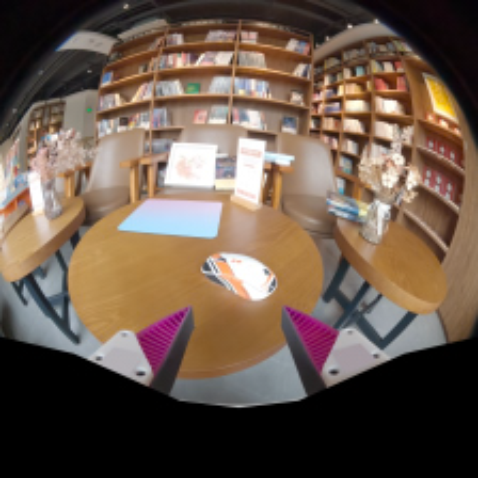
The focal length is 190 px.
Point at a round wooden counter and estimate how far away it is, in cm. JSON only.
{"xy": [129, 289], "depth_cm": 25.9}
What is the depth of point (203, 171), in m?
1.032
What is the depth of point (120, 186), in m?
1.014
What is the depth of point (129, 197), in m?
0.889
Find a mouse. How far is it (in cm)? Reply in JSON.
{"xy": [240, 274], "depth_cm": 28.0}
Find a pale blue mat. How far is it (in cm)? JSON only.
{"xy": [171, 218], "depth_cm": 46.9}
